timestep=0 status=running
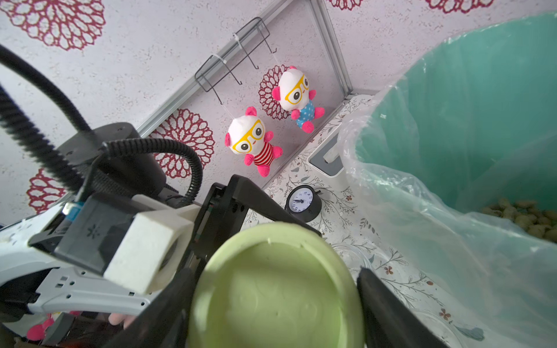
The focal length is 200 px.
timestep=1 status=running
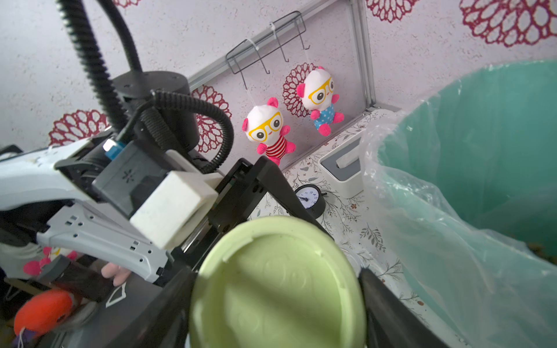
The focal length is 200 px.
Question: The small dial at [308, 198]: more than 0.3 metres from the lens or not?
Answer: Yes.

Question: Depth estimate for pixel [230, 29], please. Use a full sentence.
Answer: Along the camera's viewing axis, pixel [230, 29] is 0.539 metres out.

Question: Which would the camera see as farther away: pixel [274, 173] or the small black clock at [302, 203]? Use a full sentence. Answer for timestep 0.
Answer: Of pixel [274, 173] and the small black clock at [302, 203], the one sitting further away is pixel [274, 173].

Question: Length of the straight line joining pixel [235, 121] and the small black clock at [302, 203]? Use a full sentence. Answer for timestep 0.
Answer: Going straight from pixel [235, 121] to the small black clock at [302, 203] covers 0.291 metres.

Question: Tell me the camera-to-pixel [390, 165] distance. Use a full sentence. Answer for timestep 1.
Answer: The range from the camera to pixel [390, 165] is 0.212 metres.

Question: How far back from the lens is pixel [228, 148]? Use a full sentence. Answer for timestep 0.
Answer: Measured from the camera, pixel [228, 148] is 0.675 metres away.

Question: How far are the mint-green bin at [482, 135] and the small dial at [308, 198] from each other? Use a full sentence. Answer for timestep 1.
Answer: A string stretched from the mint-green bin at [482, 135] to the small dial at [308, 198] would measure 0.339 metres.

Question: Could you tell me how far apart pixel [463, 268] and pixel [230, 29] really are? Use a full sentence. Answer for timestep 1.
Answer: The segment joining pixel [463, 268] and pixel [230, 29] has a length of 0.642 metres.

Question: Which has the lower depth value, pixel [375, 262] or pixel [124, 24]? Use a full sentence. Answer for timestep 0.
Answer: From the camera's viewpoint, the closer of pixel [375, 262] and pixel [124, 24] is pixel [375, 262].

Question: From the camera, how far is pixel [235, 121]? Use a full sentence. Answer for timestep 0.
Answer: In camera coordinates, pixel [235, 121] has a depth of 0.570 metres.

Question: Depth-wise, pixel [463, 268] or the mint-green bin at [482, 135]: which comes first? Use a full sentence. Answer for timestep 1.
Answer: Of pixel [463, 268] and the mint-green bin at [482, 135], the shallower in depth is pixel [463, 268].

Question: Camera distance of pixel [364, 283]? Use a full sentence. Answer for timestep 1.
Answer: Looking through the camera, pixel [364, 283] is about 0.087 metres away.

